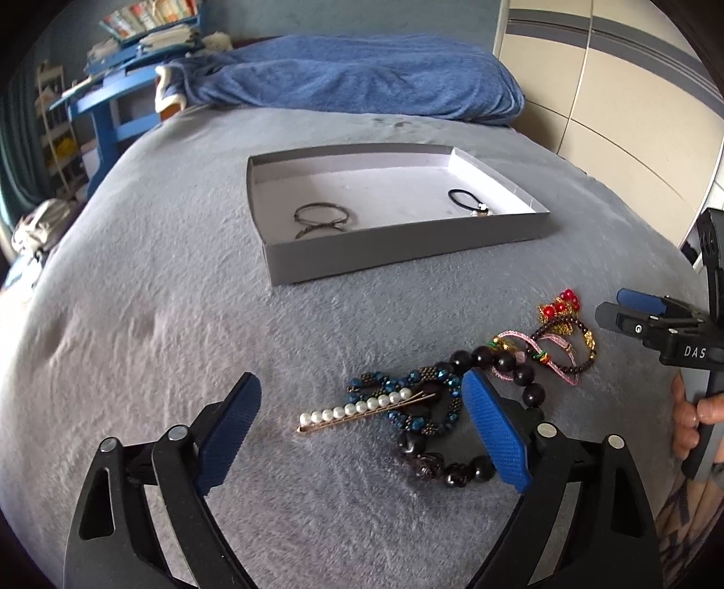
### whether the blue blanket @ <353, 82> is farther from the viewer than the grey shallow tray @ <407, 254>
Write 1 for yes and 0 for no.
1

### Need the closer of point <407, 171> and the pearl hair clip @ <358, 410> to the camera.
the pearl hair clip @ <358, 410>

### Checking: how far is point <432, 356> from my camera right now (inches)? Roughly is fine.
6 inches

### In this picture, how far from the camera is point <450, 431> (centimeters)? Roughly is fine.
13 centimeters

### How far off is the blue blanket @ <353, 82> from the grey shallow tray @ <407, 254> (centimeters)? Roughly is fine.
88 centimeters

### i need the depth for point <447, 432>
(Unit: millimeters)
127 millimeters

